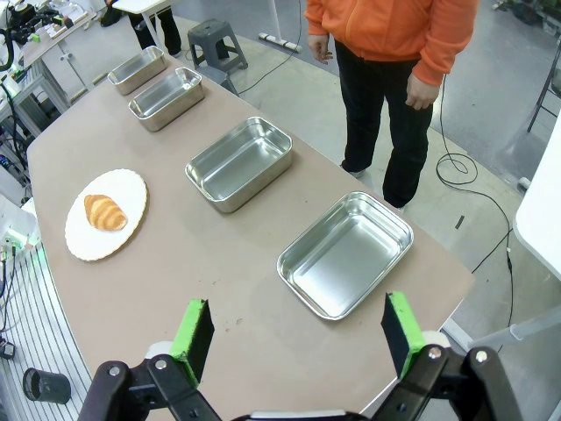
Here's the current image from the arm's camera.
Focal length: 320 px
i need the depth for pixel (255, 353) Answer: Approximately 0.428 meters.
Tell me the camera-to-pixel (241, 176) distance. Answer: It's roughly 0.595 meters from the lens.
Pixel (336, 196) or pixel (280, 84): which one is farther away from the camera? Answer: Pixel (280, 84), it's more distant.
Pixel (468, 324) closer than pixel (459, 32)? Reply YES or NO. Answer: NO
